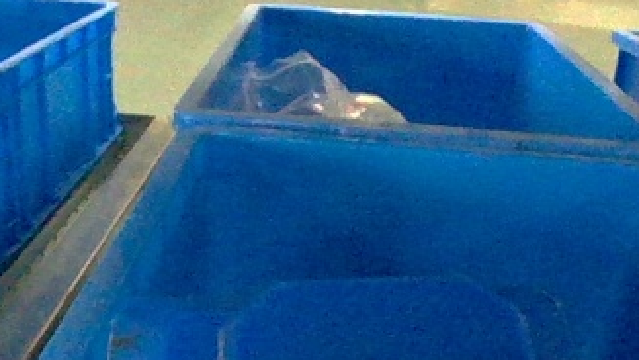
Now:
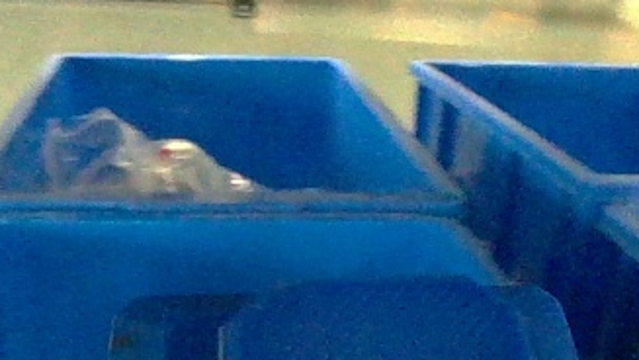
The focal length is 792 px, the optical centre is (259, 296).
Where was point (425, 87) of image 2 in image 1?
[627, 53]
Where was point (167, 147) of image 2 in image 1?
[356, 99]
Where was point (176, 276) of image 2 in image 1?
[382, 203]
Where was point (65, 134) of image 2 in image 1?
[262, 77]
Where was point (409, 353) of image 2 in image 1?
on the gripper
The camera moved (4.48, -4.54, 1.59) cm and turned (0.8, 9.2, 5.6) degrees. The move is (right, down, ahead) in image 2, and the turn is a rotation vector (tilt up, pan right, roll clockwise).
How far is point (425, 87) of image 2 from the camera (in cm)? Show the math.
In image 1: (627, 53)
Lens distortion: small
Without the rotation = (627, 53) rotated by (-0.8, -9.2, -5.6) degrees = (458, 52)
Parallax in y = 52 - 87 = -35 px
Pixels from centre = 52 - 296 = -244 px
Depth = (focal length * move down - pixels from centre * move ahead) / parallax = (792 * (-4.54) - (-244) * 1.59) / (-35) = (-3595.68 - (-387.96)) / (-35) = -3207.72 / (-35) = 91.6 cm
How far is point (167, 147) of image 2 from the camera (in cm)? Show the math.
In image 1: (356, 99)
Lens distortion: small
Without the rotation = (356, 99) rotated by (-0.8, -9.2, -5.6) degrees = (209, 109)
Parallax in x = 209 - 167 = 42 px
Pixels from centre = 209 - 259 = -50 px
Depth = (focal length * move right - pixels from centre * move ahead) / parallax = (792 * 4.48 - (-50) * 1.59) / 42 = (3548.16 - (-79.5)) / 42 = 3627.66 / 42 = 86.4 cm
